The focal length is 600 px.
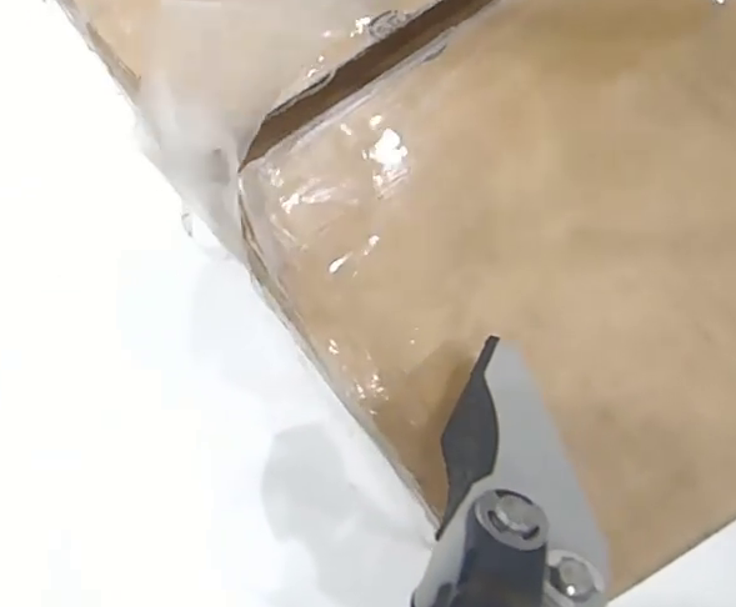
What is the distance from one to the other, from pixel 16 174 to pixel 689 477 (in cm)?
37.2

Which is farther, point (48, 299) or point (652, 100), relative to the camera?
point (48, 299)

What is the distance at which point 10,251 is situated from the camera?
331mm

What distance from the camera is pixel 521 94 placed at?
155 mm

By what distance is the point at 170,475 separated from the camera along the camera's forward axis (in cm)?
29.6

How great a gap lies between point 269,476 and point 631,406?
0.194 meters

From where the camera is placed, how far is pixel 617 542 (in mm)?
138

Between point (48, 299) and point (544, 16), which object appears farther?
point (48, 299)

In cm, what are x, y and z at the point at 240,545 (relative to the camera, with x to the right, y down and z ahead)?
(-6.0, 11.9, 28.8)

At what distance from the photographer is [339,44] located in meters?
0.159

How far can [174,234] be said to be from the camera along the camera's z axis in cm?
33.3

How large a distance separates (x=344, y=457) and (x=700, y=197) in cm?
19.4

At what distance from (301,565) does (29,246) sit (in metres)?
0.242

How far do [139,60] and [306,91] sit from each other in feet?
0.189

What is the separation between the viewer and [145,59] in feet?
0.559

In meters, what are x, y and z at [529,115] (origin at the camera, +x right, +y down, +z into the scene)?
(0.036, -0.043, 0.154)

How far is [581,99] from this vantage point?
0.513 ft

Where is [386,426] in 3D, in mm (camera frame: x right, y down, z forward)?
(4, 27, 137)

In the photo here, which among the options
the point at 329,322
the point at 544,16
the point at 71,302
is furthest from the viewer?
the point at 71,302

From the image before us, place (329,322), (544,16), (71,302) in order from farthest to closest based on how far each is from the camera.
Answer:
(71,302)
(544,16)
(329,322)

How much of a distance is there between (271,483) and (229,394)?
1.98 inches

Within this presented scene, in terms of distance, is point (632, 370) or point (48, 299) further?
point (48, 299)

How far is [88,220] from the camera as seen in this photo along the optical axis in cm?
33.6
